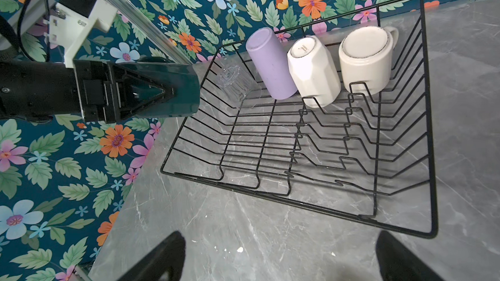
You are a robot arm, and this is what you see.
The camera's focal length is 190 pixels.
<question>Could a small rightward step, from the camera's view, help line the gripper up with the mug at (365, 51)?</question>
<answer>Yes</answer>
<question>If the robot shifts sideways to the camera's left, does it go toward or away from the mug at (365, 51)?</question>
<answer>Away from</answer>
